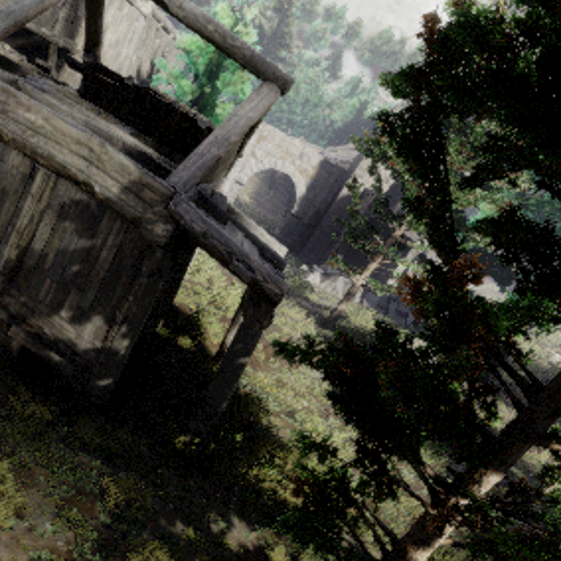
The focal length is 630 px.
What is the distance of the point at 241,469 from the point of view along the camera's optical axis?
10.9m

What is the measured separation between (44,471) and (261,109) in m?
8.71

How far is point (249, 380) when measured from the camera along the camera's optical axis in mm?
15465

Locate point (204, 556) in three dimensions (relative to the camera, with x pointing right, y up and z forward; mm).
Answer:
(-1061, -3885, 8477)

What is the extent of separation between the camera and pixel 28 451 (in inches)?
331

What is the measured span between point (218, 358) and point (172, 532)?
6.98 m

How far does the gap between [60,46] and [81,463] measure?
20.4 meters

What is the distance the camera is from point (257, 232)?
1504cm

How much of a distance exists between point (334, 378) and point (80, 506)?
416cm

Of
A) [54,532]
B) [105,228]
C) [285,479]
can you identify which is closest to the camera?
[54,532]

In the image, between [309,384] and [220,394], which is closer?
[220,394]

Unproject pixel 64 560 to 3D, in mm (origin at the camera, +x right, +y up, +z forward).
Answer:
(-2651, -3460, 7121)

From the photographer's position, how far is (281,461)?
11904mm

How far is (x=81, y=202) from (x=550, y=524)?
802 centimetres

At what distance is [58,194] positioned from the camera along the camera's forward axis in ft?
34.3

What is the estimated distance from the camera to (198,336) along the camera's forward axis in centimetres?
1624

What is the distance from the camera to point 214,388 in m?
10.9

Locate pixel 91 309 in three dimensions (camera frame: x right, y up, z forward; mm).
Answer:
(-3322, -499, 10708)

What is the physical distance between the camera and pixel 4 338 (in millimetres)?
10747

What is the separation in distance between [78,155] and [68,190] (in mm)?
602

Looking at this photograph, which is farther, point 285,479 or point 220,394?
point 285,479

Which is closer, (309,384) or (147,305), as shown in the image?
(147,305)

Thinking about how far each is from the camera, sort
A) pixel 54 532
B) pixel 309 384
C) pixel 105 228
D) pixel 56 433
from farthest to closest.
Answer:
pixel 309 384, pixel 105 228, pixel 56 433, pixel 54 532
